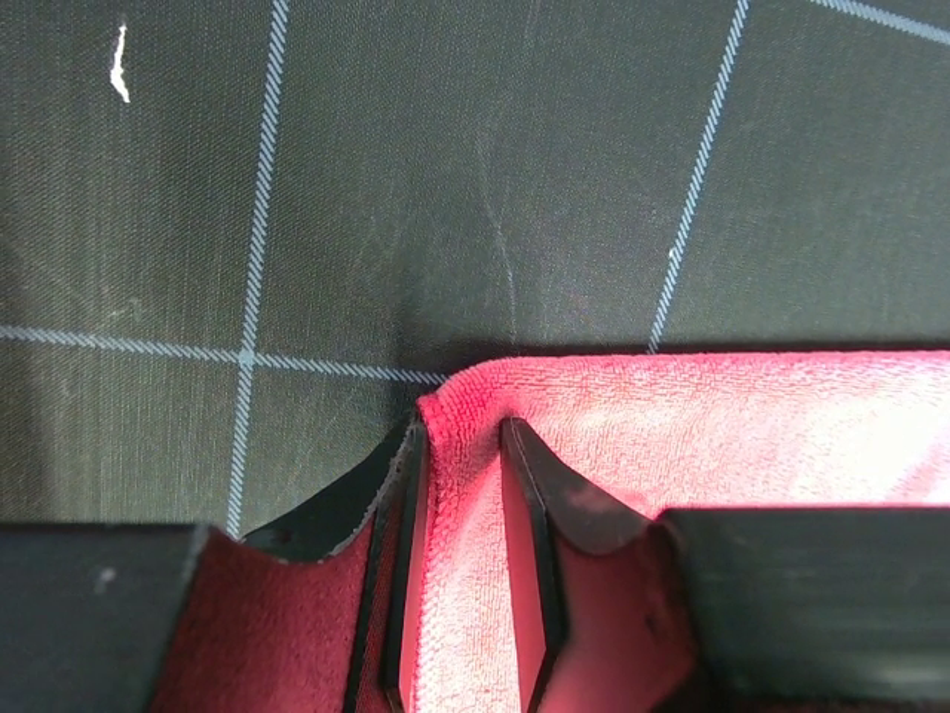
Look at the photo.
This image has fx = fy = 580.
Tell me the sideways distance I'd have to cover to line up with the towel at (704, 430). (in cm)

I'd say 6.8 cm to the right.

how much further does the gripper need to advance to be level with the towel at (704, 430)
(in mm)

About 8 mm, forward only.

